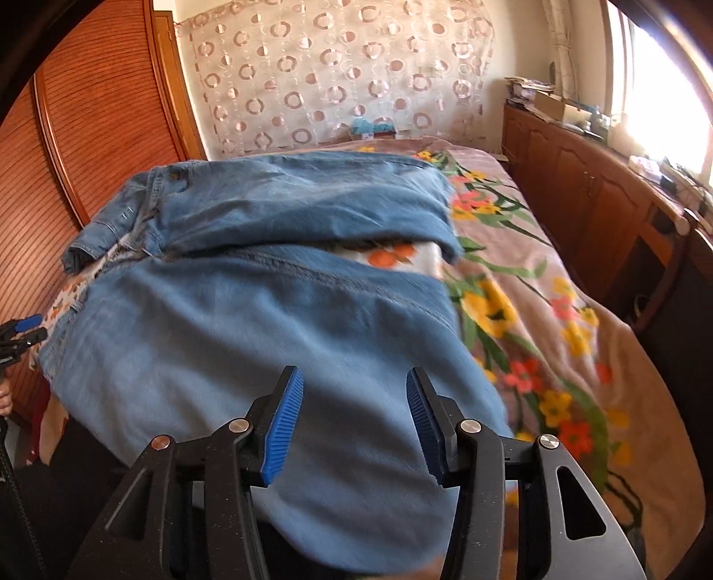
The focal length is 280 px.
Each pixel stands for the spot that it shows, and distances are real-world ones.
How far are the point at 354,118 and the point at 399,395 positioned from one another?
2086mm

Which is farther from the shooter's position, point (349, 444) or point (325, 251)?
point (325, 251)

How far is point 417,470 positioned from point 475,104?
2.161 meters

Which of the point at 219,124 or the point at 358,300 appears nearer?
the point at 358,300

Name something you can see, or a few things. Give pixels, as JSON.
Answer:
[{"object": "low wooden cabinet", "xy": [593, 188]}]

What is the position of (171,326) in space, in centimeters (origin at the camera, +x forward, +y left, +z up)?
(18.0, 13.9, -1.4)

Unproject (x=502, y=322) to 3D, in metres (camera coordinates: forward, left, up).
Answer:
(0.451, -0.263, -0.025)

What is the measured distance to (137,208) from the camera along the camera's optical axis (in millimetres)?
401

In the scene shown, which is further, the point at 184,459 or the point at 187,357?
the point at 187,357

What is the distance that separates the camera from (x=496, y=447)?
2.54 inches

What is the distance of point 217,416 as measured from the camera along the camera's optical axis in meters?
0.130

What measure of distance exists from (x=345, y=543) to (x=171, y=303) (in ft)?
0.680

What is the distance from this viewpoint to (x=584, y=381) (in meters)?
0.338

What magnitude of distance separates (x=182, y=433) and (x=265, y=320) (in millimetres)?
88

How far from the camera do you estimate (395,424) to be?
4.92 inches

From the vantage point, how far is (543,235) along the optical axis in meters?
0.643

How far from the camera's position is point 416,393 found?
0.098 meters

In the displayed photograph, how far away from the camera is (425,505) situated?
10.5cm
